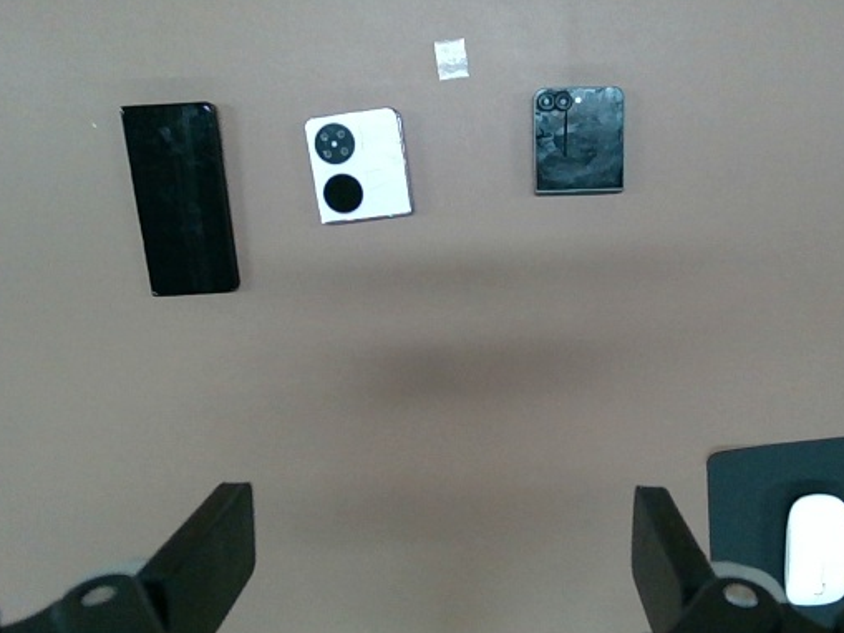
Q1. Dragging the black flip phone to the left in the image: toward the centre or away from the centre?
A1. toward the centre

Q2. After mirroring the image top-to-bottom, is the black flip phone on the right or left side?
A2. right

